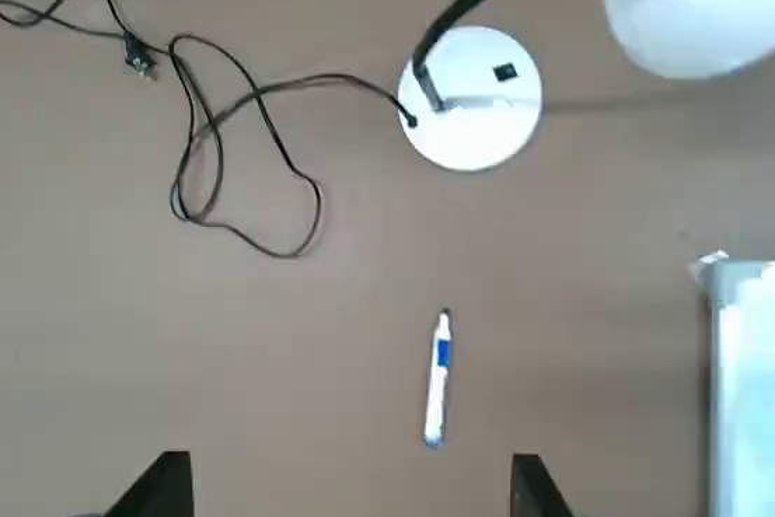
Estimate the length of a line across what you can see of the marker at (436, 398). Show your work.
Real size ≈ 14.0 cm
Edges: (432, 447), (444, 309)
Size in the image = sqrt((444 - 432)^2 + (447 - 309)^2) = 139 px
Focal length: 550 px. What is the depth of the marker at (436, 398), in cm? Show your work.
Distance = focal length * real size / size in the image = 550 * 14.0 / 139 = 55.4 cm
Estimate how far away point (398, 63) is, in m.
0.552
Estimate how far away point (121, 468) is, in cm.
59.8
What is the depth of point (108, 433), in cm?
59.9
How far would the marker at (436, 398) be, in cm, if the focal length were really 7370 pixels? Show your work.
Distance = focal length * real size / size in the image = 7370 * 14.0 / 139 = 742.3 cm
